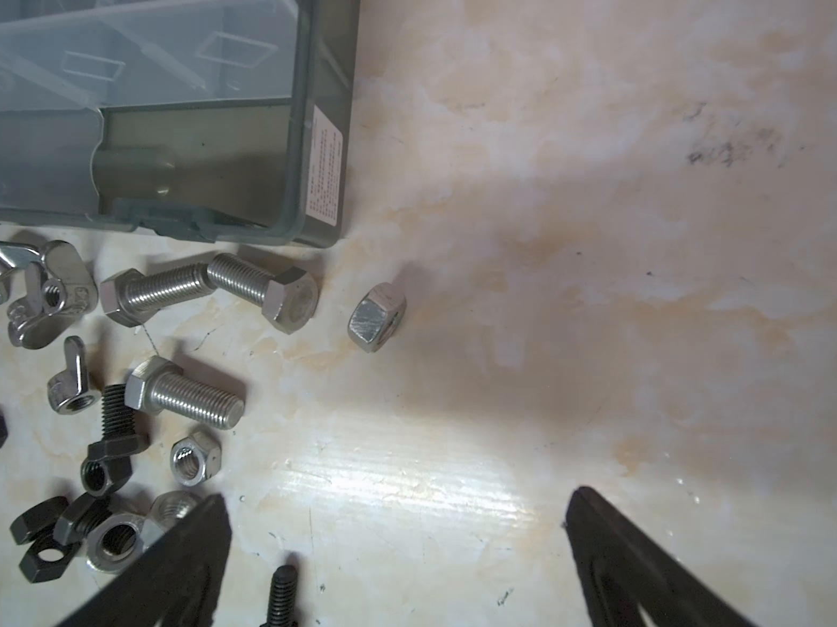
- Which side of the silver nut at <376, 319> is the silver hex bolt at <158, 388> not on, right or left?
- Right
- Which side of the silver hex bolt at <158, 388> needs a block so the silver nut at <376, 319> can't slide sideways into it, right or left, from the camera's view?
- Right
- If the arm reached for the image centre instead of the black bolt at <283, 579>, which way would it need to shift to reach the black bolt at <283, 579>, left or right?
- Left
